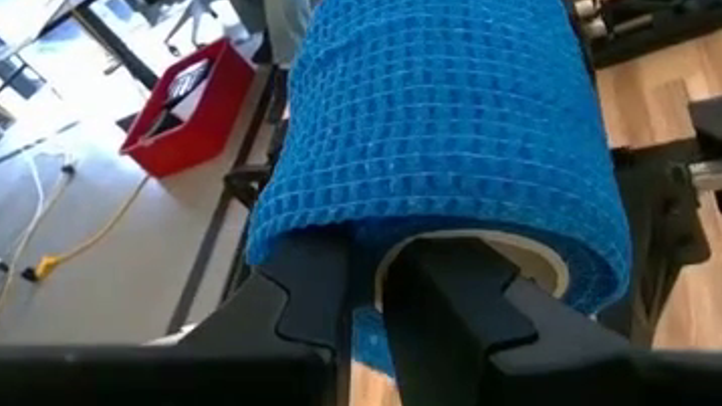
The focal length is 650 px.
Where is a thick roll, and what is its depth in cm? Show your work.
Position in the image: (442, 91)
Opposite edges: (289, 96), (606, 143)
Apparent size = √((606 - 289)² + (143 - 96)²) = 320 px
Physical size ≈ 5.1 cm
Depth = focal length · physical size / apparent size = 650 · 5.1 / 320 = 10.4 cm
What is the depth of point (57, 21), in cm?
262.0
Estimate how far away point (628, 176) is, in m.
0.225
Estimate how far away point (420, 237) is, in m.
0.087
